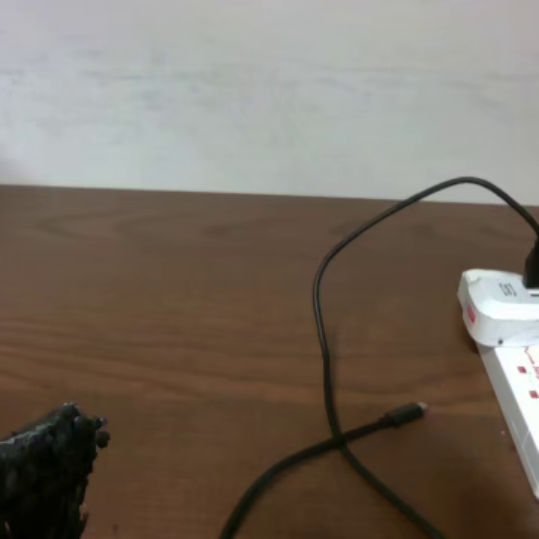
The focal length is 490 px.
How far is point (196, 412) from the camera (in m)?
0.309
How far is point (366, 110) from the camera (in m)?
0.560
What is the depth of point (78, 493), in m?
0.090
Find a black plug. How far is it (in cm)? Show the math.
Location: (538, 268)
Opposite edges: (538, 238), (538, 288)
Size in the image = 288 − 238 = 50 px
Real size ≈ 3.5 cm
Depth = focal length × real size / size in the image = 490 × 3.5 / 50 = 34.3 cm
